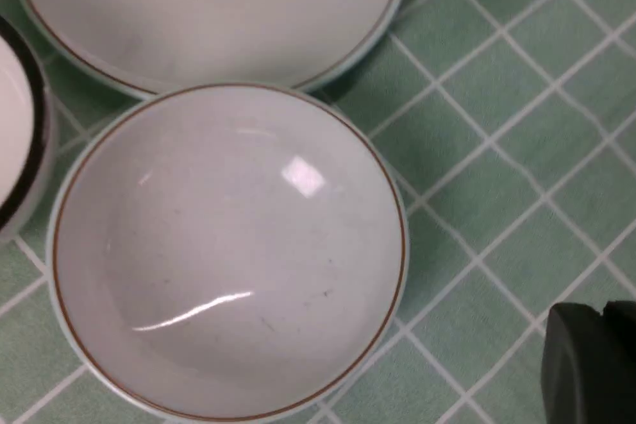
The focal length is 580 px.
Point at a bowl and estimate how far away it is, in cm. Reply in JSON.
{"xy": [227, 251], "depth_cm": 26.1}
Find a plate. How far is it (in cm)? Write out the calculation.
Pixel: (208, 20)
Edge pixels: (39, 30), (386, 30)
Size in the image = 386 - 39 = 347 px
Real size ≈ 15.6 cm
Depth = focal length · real size / size in the image = 580 · 15.6 / 347 = 26.1 cm
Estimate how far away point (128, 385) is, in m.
0.224
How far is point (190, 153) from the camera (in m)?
0.260
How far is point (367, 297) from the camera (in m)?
0.264
